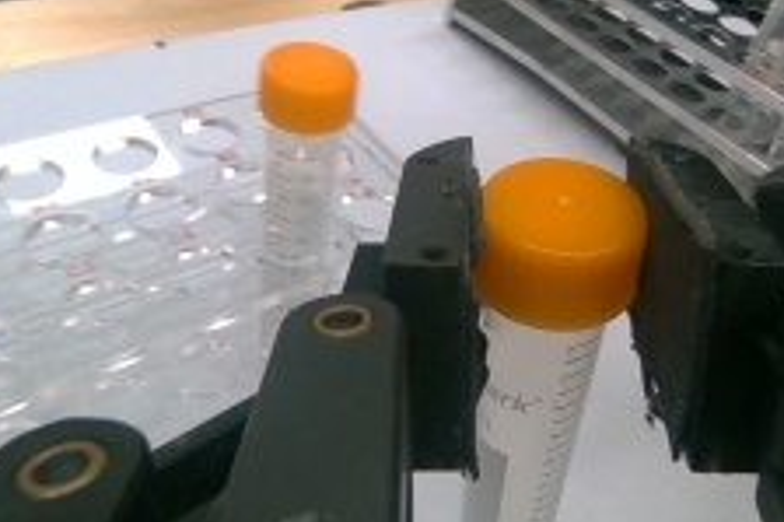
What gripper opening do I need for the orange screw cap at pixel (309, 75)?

0.019 meters

